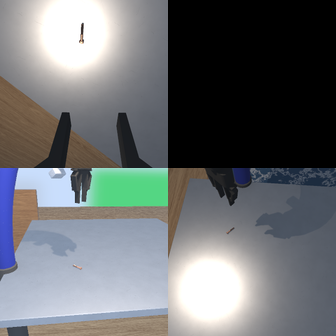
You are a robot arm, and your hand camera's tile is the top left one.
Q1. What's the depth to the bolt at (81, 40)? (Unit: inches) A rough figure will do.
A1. The camera is 13 inches from the bolt at (81, 40).

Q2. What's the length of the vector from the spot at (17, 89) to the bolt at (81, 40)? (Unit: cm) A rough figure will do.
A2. Around 111 centimetres.

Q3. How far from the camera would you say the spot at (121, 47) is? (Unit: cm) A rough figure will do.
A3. Somewhere near 35 centimetres.

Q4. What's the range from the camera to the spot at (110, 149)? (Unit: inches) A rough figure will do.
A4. Estimated at 24 inches.

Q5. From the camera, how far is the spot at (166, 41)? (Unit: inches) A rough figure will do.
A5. The spot at (166, 41) sits about 13 inches away.

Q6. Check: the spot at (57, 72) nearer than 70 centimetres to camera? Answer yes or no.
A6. yes

